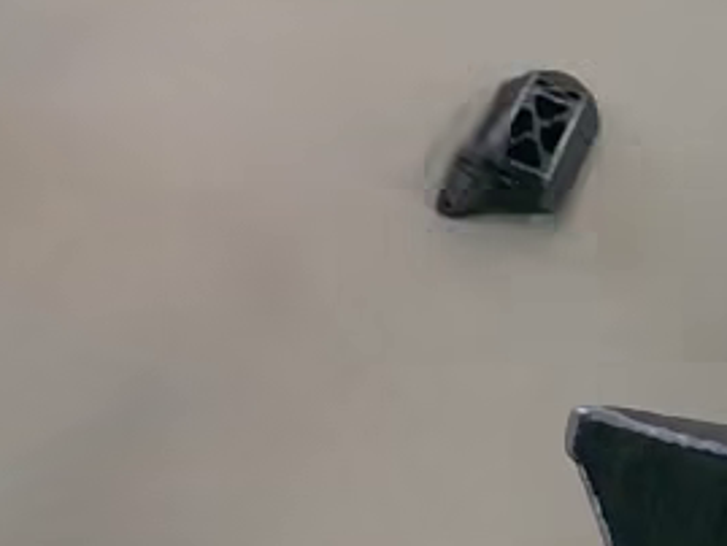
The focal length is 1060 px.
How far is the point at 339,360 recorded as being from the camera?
22.3 centimetres

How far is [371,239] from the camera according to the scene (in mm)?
253

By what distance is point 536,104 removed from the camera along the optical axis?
0.279 meters

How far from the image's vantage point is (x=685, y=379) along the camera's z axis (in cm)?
23.3

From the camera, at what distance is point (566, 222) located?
0.267 metres

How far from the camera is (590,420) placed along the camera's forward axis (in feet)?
0.344

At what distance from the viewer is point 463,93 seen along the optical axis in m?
0.303

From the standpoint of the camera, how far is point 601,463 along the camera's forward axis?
0.104 m

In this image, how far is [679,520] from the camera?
91 millimetres
